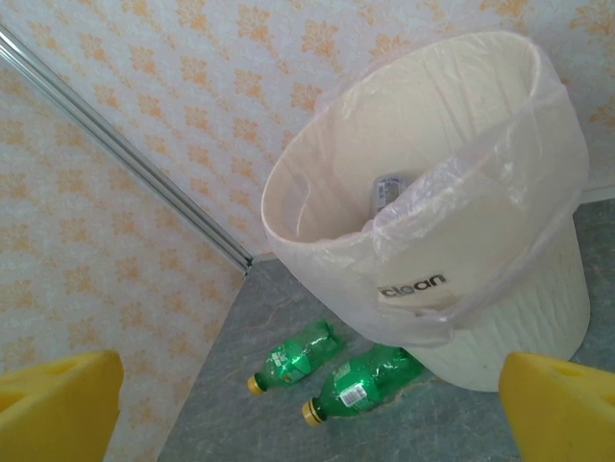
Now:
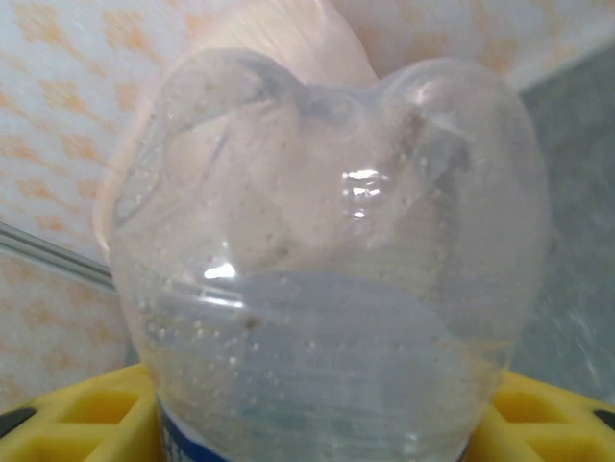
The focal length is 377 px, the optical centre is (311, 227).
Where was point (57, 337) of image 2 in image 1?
[178, 283]
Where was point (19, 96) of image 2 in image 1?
[216, 79]
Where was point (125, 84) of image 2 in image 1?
[303, 84]
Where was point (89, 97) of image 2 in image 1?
[269, 90]
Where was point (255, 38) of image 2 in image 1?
[442, 69]
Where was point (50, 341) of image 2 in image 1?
[172, 285]
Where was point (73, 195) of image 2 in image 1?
[226, 168]
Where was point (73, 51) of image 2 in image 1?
[271, 49]
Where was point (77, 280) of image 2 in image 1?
[204, 240]
